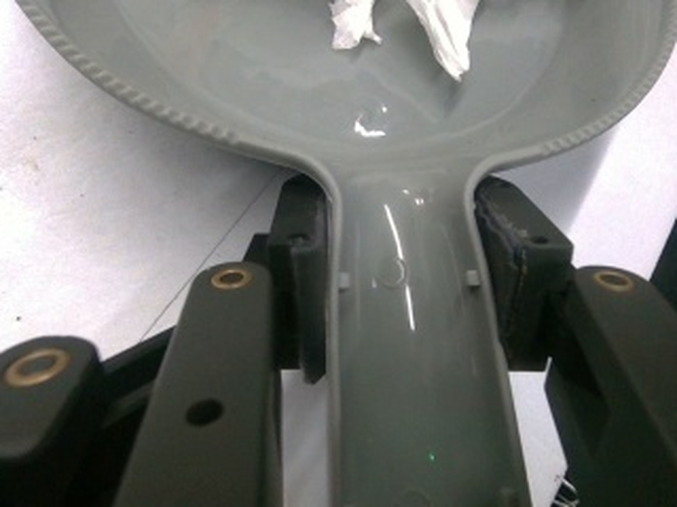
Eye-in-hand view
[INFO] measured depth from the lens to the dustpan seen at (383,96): 12.8 centimetres
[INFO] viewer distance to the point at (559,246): 7.7 centimetres
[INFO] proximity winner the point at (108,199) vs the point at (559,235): the point at (559,235)
